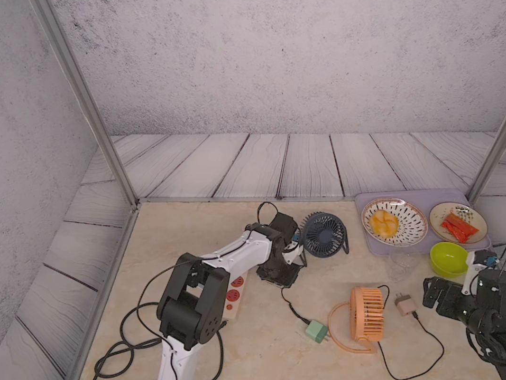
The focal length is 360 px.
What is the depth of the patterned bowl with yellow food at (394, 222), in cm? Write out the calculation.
Opposite edges: (361, 222), (427, 222)
Physical size ~ 21.0 cm
Size in the image = 427 - 361 = 66 px
Distance from the camera = focal length * physical size / size in the image = 360 * 21.0 / 66 = 114.5 cm
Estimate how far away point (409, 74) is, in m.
0.943
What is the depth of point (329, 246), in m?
1.029
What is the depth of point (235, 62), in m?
0.921
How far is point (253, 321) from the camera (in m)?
0.950
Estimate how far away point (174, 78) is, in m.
0.948
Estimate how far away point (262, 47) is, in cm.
89.6
